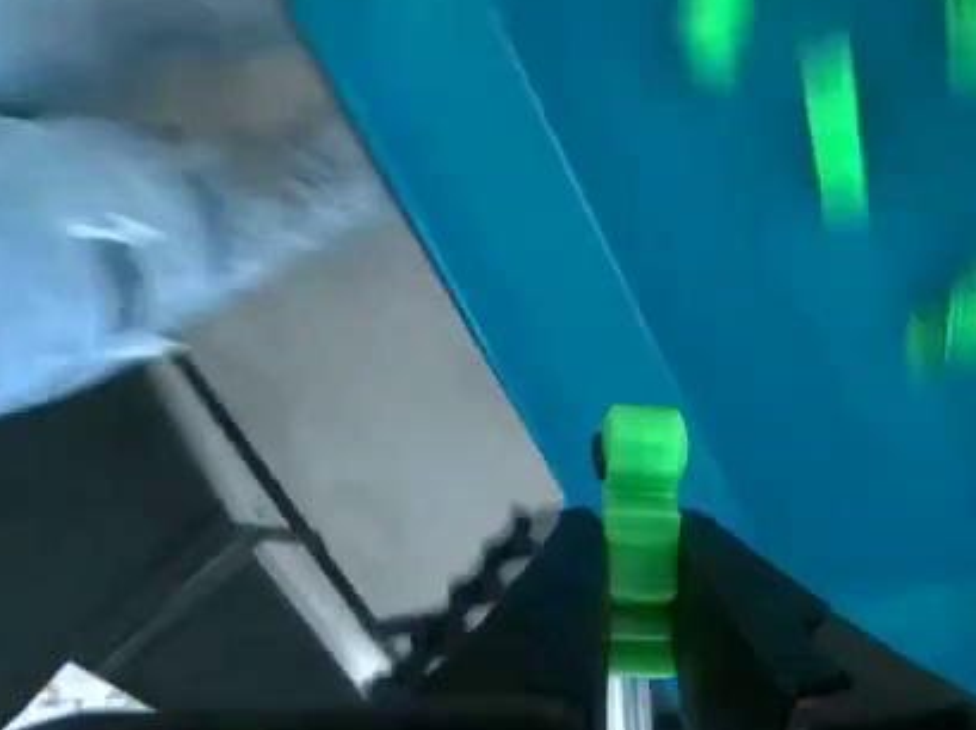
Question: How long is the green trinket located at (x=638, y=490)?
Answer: 3.5 cm

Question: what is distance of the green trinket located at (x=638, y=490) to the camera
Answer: 10.0 cm

